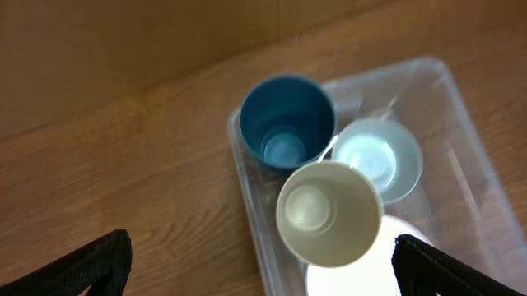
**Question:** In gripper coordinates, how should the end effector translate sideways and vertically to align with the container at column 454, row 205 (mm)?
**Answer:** 274 mm to the right; 169 mm down

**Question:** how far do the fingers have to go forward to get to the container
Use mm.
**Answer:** about 236 mm

